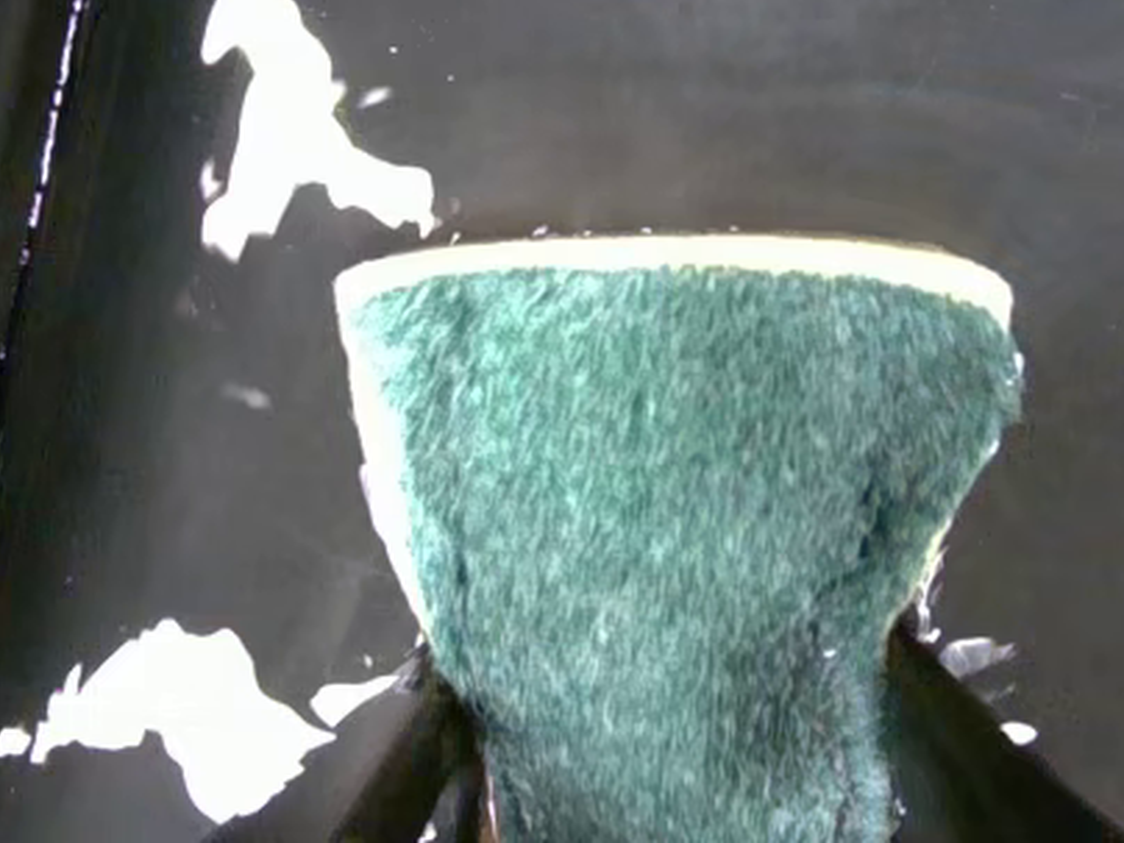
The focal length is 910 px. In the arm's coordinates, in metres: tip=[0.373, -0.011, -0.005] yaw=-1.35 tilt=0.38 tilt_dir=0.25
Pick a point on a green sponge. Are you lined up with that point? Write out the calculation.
Green sponge: pixel (680, 538)
Where the gripper would land: (671, 663)
Error right in the image ≈ 0.001 m
Error up in the image ≈ 0.019 m
Image right, in the arm's axes = (cos(yaw), sin(yaw)) = (cos(-1.35), sin(-1.35)) = (0.219, -0.976)
Image up, in the arm's axes = (-sin(yaw), cos(yaw)) = (0.976, 0.219)
Move = error right × image right + error up × image up = 0.001 × (0.219, -0.976) + 0.019 × (0.976, 0.219) = (0.019, 0.003) m
New position = tip + move = (0.373, -0.011) + (0.019, 0.003) = (0.392, -0.008) m
Length of the move = √(0.019² + 0.003²) = 0.019 m
Lined up (within 0.02 m)? 0.019 < 0.02, so yes
